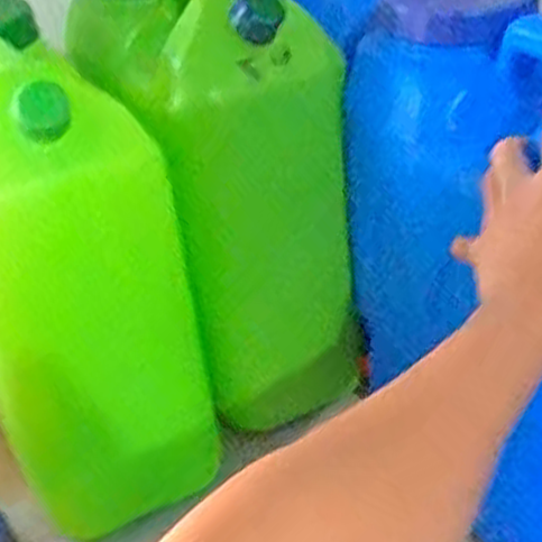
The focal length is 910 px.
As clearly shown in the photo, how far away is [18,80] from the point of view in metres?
0.627

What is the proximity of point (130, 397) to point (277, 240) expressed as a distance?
0.209 meters

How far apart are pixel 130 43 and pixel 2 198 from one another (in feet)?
0.825

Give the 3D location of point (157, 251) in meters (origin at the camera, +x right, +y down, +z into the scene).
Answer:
(-0.097, -0.016, 0.773)

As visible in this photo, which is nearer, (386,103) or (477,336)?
(477,336)

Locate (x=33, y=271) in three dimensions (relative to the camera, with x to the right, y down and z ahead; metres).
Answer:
(-0.191, 0.000, 0.726)

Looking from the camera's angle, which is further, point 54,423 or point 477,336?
point 54,423

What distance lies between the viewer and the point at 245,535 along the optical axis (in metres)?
0.294

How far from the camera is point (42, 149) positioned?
633mm

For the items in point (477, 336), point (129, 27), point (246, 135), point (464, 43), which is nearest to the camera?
point (477, 336)

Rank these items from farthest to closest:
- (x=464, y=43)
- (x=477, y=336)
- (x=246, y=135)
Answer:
(x=246, y=135), (x=464, y=43), (x=477, y=336)

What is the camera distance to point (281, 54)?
72.5cm

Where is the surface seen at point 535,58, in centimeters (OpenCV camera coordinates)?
(18.6, -14.9, 64.2)

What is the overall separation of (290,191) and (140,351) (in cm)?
20.4

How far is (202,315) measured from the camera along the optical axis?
2.776 ft

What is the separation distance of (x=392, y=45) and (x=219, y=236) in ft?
0.736

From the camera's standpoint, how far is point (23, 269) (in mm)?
719

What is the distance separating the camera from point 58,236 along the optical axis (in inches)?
27.77

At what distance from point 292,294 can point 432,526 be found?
0.541 m

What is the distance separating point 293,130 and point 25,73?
239 mm

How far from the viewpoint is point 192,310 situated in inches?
32.92

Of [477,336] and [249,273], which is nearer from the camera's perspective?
[477,336]

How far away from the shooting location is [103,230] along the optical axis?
2.377ft
